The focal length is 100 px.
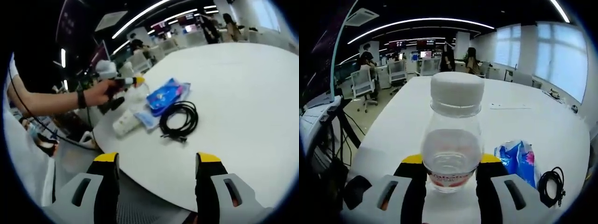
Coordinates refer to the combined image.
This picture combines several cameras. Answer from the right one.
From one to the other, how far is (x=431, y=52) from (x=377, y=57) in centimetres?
242.3

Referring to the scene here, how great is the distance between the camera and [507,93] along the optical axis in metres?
0.580

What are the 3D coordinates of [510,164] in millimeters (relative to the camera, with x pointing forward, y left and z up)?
(142, -110, -99)

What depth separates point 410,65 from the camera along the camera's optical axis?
3.620m

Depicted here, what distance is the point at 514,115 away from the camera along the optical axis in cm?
35.4

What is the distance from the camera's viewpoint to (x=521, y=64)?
2.291 meters

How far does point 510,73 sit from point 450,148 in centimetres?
327.0

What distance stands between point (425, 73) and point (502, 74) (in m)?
2.838

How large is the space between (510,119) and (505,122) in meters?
0.040

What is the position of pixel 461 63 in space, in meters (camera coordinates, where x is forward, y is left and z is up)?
(2.748, -0.284, 1.448)

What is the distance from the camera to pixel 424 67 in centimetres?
186.5

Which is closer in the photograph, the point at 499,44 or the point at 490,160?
the point at 490,160

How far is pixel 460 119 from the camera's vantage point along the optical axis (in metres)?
0.061

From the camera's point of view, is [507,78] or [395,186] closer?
[395,186]

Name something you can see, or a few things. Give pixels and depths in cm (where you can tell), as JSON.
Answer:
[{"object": "white round table", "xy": [542, 121]}, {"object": "red-printed label", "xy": [449, 179], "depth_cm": 7.4}, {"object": "coiled black cable", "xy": [552, 183]}]

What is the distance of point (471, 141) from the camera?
0.068 m

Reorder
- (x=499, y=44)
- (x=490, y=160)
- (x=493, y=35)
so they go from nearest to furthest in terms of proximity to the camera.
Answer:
1. (x=490, y=160)
2. (x=499, y=44)
3. (x=493, y=35)

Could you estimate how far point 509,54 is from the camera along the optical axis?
2752mm
